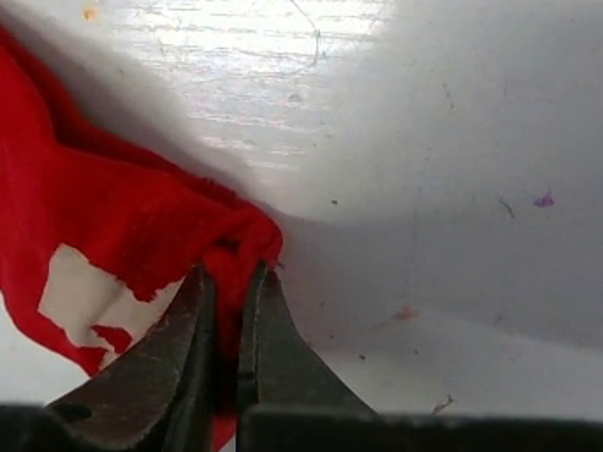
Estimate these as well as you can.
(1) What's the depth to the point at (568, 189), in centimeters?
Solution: 12.4 cm
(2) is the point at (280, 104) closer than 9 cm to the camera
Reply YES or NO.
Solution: NO
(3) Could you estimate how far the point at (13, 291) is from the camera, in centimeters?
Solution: 18.0 cm
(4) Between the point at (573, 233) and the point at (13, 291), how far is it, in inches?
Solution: 5.4 in
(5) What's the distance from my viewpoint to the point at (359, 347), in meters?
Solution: 0.164 m
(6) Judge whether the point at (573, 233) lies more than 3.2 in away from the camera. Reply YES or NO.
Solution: YES
